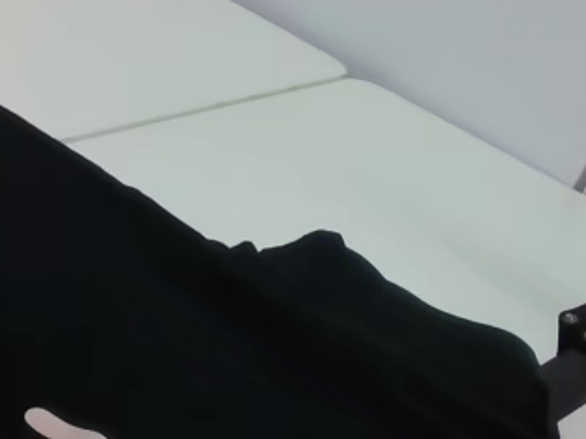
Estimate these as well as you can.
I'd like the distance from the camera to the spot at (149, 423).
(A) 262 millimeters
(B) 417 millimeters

B

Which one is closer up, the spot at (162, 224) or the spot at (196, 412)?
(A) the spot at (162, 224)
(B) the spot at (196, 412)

B

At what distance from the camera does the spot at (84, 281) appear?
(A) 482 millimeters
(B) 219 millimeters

A

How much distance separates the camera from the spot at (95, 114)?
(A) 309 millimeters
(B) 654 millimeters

B

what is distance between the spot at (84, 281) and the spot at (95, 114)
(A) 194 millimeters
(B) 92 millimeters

A

